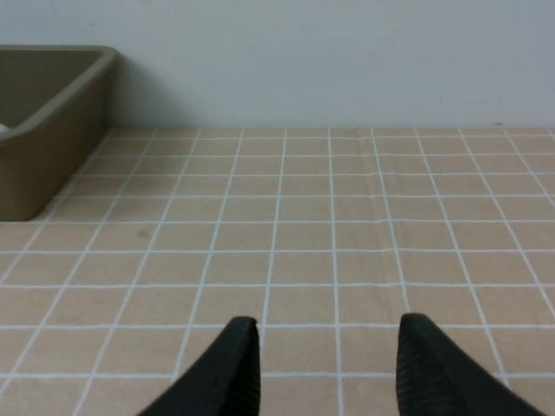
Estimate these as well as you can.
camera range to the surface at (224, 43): 22 in
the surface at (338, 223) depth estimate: 17 in
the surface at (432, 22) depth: 21 in
